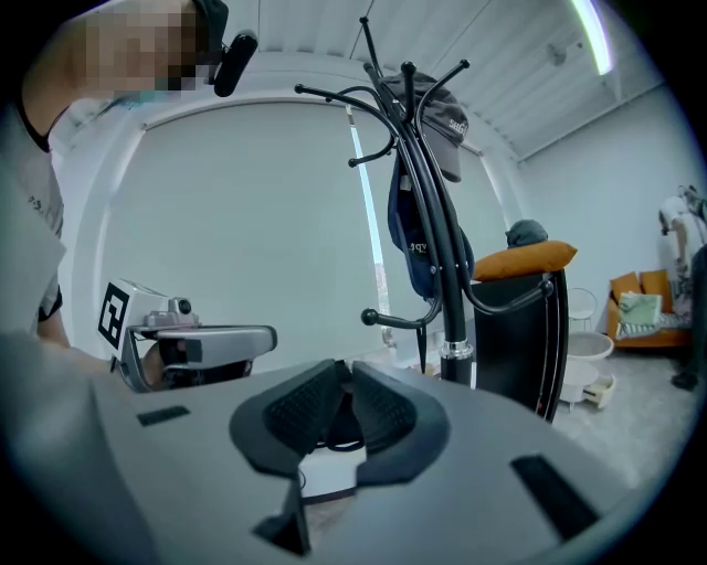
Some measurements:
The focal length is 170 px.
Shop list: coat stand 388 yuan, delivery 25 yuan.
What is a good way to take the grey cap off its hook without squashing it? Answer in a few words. Grip the brim gently and lift
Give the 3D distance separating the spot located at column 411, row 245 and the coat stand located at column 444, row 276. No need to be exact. 7 centimetres
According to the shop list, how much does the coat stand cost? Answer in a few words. 388 yuan
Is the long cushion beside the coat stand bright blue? No, that cushion is orange-brown.
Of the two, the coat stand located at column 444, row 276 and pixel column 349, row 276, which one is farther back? Pixel column 349, row 276
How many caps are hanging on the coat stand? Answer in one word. Two
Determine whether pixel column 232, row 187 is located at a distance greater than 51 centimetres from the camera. Yes
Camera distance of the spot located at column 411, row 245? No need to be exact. 25 centimetres
